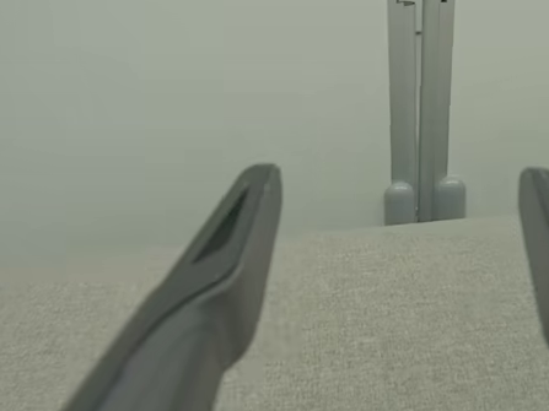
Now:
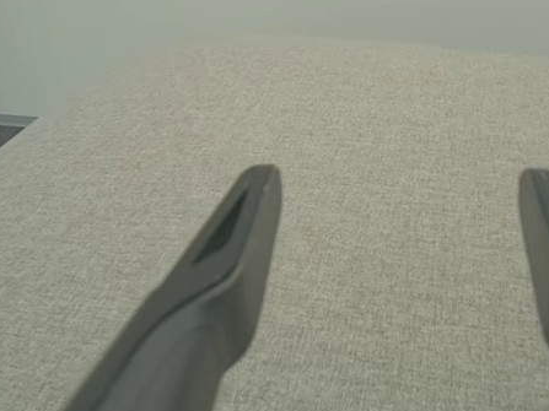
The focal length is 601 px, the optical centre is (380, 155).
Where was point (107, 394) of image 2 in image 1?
on the gripper
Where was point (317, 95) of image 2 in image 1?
[3, 385]
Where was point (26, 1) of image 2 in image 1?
out of view
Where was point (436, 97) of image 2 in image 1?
hidden
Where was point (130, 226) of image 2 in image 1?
out of view
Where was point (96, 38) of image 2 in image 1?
out of view
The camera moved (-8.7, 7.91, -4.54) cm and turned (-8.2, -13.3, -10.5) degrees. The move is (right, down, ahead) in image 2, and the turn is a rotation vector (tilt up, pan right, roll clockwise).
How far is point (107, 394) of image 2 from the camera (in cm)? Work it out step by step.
In image 1: it moves with the camera, so can't triangulate
Depth ≈ 6.4 cm
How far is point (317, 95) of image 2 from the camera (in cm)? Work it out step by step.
In image 1: (3, 385)
Lens distortion: too large to triangulate
Depth ≈ 38.8 cm
